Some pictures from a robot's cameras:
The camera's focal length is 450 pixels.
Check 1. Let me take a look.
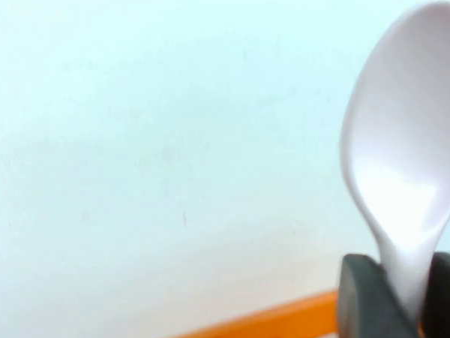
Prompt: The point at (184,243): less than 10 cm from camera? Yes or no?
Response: no

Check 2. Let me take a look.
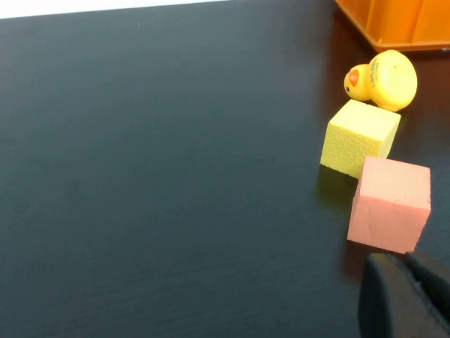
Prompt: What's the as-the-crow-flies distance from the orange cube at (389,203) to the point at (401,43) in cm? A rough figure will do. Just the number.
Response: 24

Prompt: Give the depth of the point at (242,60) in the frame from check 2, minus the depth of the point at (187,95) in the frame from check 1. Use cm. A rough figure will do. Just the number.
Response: 15

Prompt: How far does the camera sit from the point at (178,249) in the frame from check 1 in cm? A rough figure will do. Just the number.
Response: 26

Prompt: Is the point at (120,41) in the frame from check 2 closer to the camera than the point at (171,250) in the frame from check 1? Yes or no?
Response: no

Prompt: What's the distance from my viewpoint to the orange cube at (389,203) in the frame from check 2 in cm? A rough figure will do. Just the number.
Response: 23

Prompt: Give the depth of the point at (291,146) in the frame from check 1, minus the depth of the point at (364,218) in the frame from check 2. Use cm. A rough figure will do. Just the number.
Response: 5

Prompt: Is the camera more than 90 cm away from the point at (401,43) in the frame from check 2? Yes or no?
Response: no

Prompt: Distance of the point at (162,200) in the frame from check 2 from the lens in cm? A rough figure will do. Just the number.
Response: 27

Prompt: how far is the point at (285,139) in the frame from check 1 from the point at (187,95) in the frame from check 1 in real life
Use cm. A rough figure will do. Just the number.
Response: 7

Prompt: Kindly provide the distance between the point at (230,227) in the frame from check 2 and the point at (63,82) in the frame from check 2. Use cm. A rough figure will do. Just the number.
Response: 22

